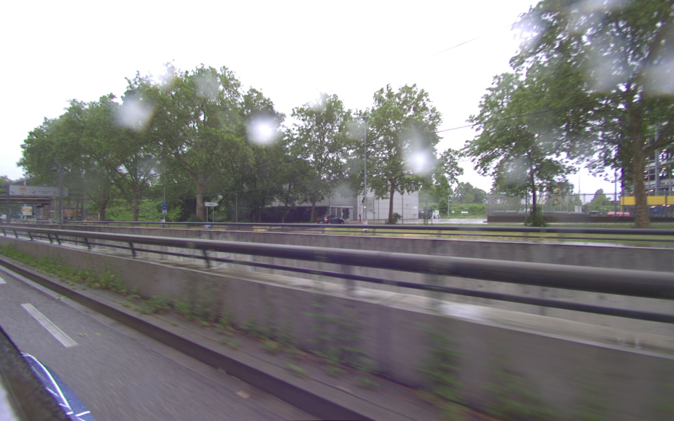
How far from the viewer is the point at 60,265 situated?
831 centimetres

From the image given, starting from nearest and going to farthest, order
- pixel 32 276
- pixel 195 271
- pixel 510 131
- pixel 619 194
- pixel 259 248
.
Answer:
pixel 32 276 → pixel 259 248 → pixel 195 271 → pixel 510 131 → pixel 619 194

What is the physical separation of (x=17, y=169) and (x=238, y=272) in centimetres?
6936

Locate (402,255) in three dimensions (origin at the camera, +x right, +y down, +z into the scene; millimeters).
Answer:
(2272, 1470, 11329)

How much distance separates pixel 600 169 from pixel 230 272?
32.7 meters

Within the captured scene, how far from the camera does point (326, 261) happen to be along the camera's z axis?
1336 cm

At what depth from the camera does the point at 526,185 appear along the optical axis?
35.6 m

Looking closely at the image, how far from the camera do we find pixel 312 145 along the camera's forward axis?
5451 cm

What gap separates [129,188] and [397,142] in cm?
4911

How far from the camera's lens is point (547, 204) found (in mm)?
42602

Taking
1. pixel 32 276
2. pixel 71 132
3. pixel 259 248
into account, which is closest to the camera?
pixel 32 276

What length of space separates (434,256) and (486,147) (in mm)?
25808

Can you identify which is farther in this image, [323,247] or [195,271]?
[195,271]

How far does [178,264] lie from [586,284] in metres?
19.4

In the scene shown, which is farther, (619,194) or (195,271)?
(619,194)

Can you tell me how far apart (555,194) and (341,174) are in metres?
25.6

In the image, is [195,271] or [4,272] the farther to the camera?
[195,271]

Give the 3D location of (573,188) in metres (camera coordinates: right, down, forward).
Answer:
(22.11, -1.84, 32.06)

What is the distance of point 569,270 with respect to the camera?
847 cm

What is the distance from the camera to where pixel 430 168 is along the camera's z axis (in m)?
34.1

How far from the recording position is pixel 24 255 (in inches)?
436

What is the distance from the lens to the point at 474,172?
3546 cm

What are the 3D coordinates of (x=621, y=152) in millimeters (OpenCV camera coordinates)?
(25424, -4839, 30763)
